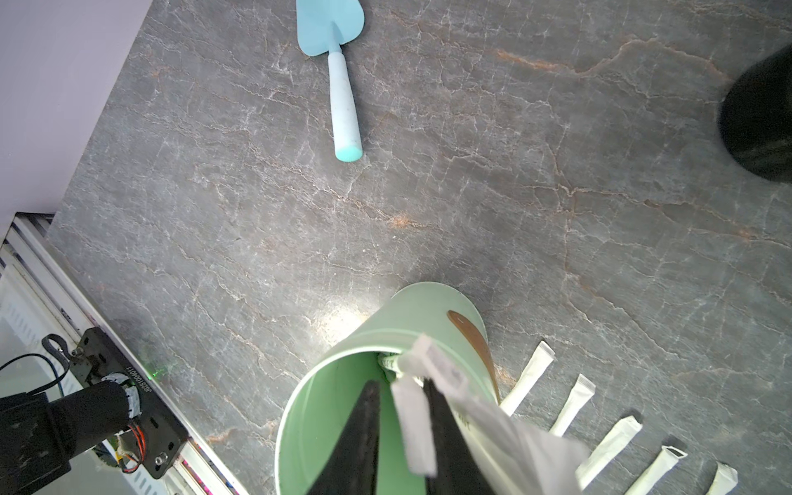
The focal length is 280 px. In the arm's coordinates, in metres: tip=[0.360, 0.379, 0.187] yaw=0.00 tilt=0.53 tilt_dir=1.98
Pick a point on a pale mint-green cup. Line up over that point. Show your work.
Pale mint-green cup: pixel (320, 423)
Where the gripper would land: (440, 301)
Offset right in the picture ≈ -0.057 m
Offset up in the picture ≈ -0.045 m
Picture right, in the arm's axes = (cos(yaw), sin(yaw)) = (cos(0.00), sin(0.00)) = (1.000, 0.000)
Picture up, in the arm's axes = (-sin(yaw), cos(yaw)) = (0.000, 1.000)
Move = offset right · picture right + offset up · picture up = -0.057 · (1.000, 0.000) + (-0.045) · (0.000, 1.000) = (-0.057, -0.045) m
New position = tip + move = (0.360, 0.379) + (-0.057, -0.045) = (0.303, 0.334) m
Distance to move = √((-0.057)² + (-0.045)²) = 0.073 m
Lined up already (within 0.02 m)? 0.073 ≥ 0.02, so no
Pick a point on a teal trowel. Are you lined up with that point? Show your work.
Teal trowel: pixel (328, 19)
Where the gripper would land: (440, 301)
Offset right in the picture ≈ -0.112 m
Offset up in the picture ≈ 0.260 m
Picture right, in the arm's axes = (cos(yaw), sin(yaw)) = (cos(0.00), sin(0.00)) = (1.000, 0.000)
Picture up, in the arm's axes = (-sin(yaw), cos(yaw)) = (0.000, 1.000)
Move = offset right · picture right + offset up · picture up = -0.112 · (1.000, 0.000) + 0.260 · (0.000, 1.000) = (-0.112, 0.260) m
New position = tip + move = (0.360, 0.379) + (-0.112, 0.260) = (0.248, 0.639) m
Distance to move = √((-0.112)² + 0.260²) = 0.283 m
Lined up (within 0.02 m)? 0.283 ≥ 0.02, so no
